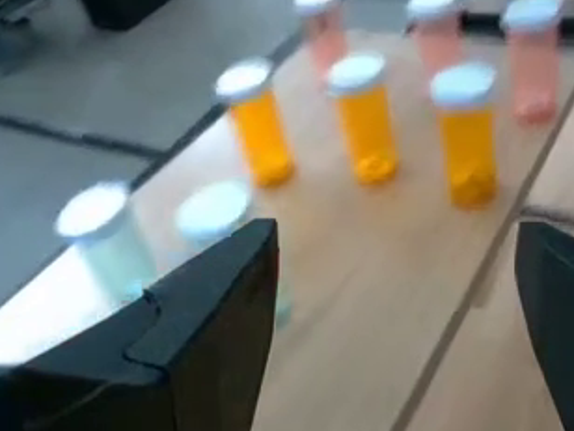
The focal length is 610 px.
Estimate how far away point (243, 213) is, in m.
0.21
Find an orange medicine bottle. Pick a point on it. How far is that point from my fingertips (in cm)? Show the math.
Where the fingertips would meet: at (410, 250), depth ~ 11.0 cm
Orange medicine bottle: at (245, 83), depth ~ 29.0 cm
Ahead = object depth - fingertip depth = 29.0 - 11.0 = 18.0 cm
Right of the fingertips ~ -6.3 cm
Down from the fingertips ~ -4.9 cm
Total distance = sqrt(ahead**2 + right**2 + down**2) = sqrt(18.0**2 + (-6.3)**2 + (-4.9)**2) = 19.7 cm
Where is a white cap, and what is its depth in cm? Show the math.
Location: (356, 73)
Edges: (327, 82), (384, 63)
Size in the image = sqrt((384 - 327)**2 + (82 - 63)**2) = 60 px
True size ~ 2.8 cm
Distance = focal length * true size / size in the image = 610 * 2.8 / 60 = 28.5 cm
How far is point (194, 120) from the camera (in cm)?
236.9
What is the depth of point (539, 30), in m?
0.29
